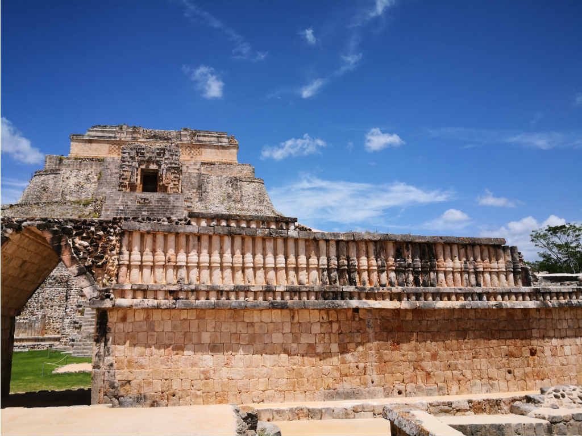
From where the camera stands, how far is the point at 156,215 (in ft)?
50.7

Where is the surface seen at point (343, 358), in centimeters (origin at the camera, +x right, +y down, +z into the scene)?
(95, 256, 781)

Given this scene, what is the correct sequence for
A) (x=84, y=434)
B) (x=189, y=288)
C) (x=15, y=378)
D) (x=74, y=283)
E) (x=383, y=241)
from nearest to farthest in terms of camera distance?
(x=84, y=434) → (x=189, y=288) → (x=383, y=241) → (x=15, y=378) → (x=74, y=283)

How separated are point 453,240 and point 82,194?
964 inches

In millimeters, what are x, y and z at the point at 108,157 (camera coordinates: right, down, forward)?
(-12476, -4152, 29328)

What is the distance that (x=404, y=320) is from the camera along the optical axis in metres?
8.30

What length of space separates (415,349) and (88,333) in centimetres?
1588

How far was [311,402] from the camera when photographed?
24.5 feet

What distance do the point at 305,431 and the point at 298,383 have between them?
1.02 m

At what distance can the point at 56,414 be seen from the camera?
20.2ft

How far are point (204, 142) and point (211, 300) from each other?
27.3 metres

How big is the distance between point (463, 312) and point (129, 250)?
21.3 ft

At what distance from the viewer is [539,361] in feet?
29.2

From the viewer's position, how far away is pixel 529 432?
6.76m

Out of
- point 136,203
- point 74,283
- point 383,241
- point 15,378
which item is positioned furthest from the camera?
point 74,283

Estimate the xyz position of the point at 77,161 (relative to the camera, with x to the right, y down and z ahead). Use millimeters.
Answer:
(-14448, -3809, 29078)

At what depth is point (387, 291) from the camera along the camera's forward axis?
8211 mm

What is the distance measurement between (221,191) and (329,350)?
72.4 feet

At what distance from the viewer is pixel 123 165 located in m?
17.1

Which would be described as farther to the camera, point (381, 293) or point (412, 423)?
point (381, 293)

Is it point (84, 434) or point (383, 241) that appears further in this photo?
point (383, 241)

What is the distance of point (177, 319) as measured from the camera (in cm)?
725

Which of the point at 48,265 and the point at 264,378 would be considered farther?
the point at 48,265
